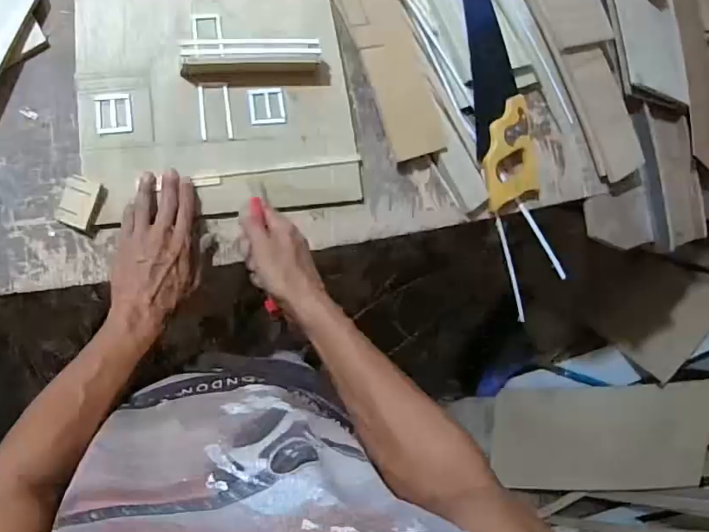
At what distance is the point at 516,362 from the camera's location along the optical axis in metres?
1.648

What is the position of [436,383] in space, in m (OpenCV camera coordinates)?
(0.272, 0.370, 1.667)

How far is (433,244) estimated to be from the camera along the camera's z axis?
155.9 centimetres

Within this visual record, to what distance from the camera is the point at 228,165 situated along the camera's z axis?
23.42 inches

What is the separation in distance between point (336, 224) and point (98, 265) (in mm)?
290

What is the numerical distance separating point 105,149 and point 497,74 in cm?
54.4

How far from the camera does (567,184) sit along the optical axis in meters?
0.811

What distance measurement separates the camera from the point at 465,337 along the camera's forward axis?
64.42 inches

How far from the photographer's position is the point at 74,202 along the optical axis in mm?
529

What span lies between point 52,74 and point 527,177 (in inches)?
25.82

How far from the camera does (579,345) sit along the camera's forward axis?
1614mm

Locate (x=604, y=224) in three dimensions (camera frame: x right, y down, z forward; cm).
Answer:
(43.5, -5.6, 84.3)

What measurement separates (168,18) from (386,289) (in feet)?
3.668

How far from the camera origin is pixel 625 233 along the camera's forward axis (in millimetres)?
852

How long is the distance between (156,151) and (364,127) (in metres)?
0.263

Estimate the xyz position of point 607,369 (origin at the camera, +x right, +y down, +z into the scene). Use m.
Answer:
(0.843, 0.346, 1.583)

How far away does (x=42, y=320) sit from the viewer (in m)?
1.208

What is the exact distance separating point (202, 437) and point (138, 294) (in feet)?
0.605
